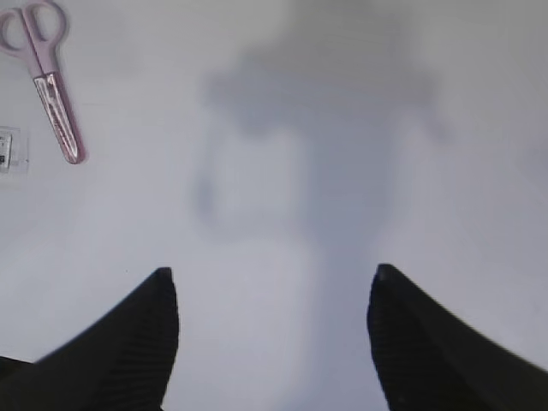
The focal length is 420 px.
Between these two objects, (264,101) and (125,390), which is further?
(264,101)

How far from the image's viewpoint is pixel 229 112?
0.321 meters

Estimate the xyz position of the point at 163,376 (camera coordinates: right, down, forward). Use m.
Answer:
(-0.028, 0.046, 0.104)

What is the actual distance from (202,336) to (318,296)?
97mm

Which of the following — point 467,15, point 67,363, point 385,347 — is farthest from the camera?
point 467,15

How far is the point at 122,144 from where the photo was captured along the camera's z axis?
323mm

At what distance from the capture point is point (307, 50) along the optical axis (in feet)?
1.039

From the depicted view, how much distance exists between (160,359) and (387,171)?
0.254 metres

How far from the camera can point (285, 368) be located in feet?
1.099

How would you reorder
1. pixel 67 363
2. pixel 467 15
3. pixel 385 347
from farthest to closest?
pixel 467 15 → pixel 385 347 → pixel 67 363

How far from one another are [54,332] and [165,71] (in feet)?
0.731

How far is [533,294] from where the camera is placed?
1.076 feet

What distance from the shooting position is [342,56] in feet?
1.039

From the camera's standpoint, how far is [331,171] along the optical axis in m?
0.323

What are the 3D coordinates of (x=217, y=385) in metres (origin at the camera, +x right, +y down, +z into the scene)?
(-0.047, 0.156, 0.336)

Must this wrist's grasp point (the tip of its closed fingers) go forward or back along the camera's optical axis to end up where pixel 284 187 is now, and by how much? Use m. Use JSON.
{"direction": "forward", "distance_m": 0.203}

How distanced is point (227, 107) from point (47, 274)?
7.56 inches

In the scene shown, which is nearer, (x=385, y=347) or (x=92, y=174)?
(x=385, y=347)

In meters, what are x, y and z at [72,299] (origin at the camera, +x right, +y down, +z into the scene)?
(-0.160, 0.086, 0.333)

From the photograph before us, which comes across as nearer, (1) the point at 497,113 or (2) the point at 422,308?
(2) the point at 422,308

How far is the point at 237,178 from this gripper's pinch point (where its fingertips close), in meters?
0.208

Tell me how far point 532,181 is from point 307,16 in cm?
21.0

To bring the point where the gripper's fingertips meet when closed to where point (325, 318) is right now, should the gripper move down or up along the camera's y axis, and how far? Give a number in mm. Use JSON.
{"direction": "down", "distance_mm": 76}

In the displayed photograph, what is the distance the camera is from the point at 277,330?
333 millimetres

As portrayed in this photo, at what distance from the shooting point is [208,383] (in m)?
0.336

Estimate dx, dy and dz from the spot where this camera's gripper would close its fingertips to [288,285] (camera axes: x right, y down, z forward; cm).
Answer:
(1.2, 5.0, 20.9)

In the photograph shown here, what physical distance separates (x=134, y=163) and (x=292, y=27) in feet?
0.519
